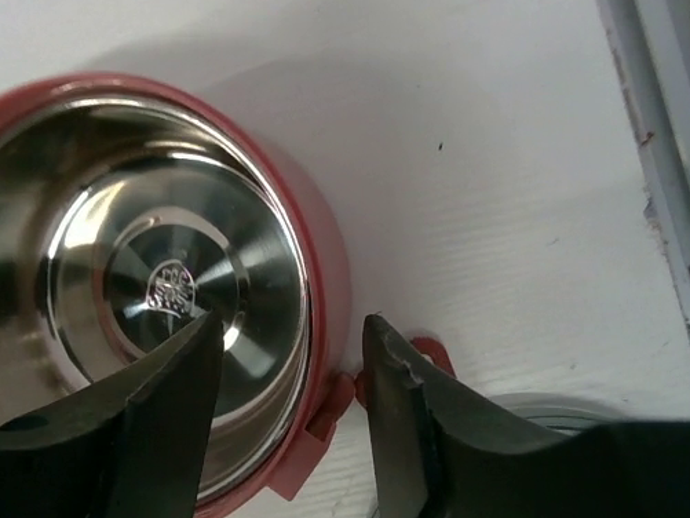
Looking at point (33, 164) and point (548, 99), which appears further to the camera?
point (548, 99)

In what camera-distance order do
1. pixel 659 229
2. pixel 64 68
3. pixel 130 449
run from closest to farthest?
pixel 130 449, pixel 659 229, pixel 64 68

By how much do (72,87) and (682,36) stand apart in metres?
0.211

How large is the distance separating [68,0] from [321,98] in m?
0.116

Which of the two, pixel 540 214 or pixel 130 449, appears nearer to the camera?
pixel 130 449

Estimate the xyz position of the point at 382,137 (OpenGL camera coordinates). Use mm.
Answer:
(14, 46, -207)

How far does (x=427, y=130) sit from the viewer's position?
205 millimetres

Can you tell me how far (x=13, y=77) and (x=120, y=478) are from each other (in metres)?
0.217

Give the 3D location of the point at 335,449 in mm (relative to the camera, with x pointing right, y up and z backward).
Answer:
(-4, -77, -215)

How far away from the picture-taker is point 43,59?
0.723ft

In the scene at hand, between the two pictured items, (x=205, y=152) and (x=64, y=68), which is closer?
(x=205, y=152)

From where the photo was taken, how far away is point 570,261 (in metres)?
0.201

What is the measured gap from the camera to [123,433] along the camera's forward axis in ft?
0.234

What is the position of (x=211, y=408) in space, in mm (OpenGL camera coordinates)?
(-34, -38, -135)

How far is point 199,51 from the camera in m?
0.213

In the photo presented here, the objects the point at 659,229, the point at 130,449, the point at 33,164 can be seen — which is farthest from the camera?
the point at 659,229

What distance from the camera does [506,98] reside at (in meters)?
0.201

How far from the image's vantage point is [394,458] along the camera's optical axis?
99 mm

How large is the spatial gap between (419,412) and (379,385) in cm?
3.8

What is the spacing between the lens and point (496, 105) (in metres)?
0.201

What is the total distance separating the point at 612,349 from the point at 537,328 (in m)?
0.027

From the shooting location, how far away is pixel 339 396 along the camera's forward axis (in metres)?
0.183

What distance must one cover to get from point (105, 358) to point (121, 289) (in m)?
0.029
